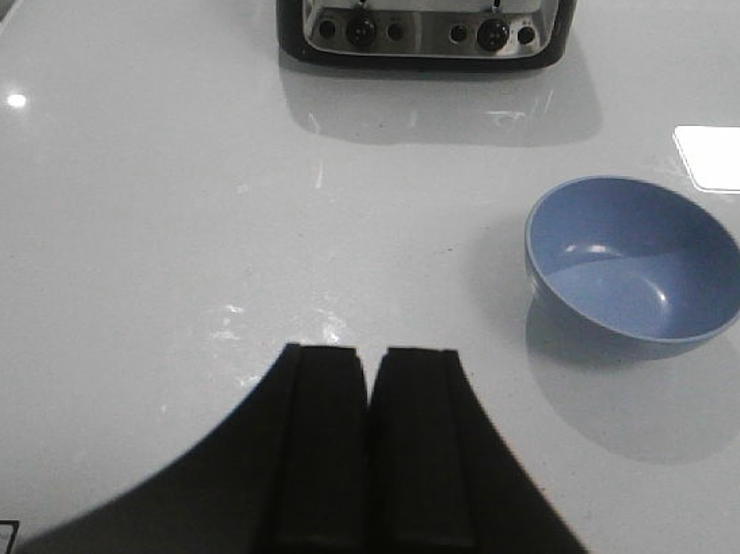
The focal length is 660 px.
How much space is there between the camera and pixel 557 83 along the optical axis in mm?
619

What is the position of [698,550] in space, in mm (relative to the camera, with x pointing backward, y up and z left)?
(-356, -142, -171)

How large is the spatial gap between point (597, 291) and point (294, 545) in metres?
0.417

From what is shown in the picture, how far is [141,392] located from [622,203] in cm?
33.8

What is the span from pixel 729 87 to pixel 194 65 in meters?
0.505

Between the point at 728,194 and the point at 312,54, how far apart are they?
1.213 ft

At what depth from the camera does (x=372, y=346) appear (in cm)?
42.7

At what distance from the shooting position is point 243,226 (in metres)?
0.489

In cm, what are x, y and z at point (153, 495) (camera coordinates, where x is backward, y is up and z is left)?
(-7.5, -2.4, 2.4)

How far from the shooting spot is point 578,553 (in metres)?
0.072

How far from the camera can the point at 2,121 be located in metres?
0.556

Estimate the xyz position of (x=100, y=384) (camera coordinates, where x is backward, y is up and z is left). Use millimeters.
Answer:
(-405, -64, 161)

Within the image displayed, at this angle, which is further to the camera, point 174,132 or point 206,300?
point 174,132

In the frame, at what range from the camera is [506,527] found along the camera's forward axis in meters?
0.075

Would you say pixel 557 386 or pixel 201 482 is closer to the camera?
pixel 201 482

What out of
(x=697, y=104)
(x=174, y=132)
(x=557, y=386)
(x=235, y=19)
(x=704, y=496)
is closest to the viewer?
(x=704, y=496)

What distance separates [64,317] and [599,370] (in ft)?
1.126

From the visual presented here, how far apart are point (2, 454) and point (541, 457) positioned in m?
0.300

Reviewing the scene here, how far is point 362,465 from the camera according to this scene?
8.6 centimetres

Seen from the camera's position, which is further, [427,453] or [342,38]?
[342,38]

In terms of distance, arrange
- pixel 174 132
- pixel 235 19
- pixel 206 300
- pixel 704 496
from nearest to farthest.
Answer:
pixel 704 496, pixel 206 300, pixel 174 132, pixel 235 19

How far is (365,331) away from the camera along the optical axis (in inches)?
17.09

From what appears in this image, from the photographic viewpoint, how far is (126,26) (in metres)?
0.657
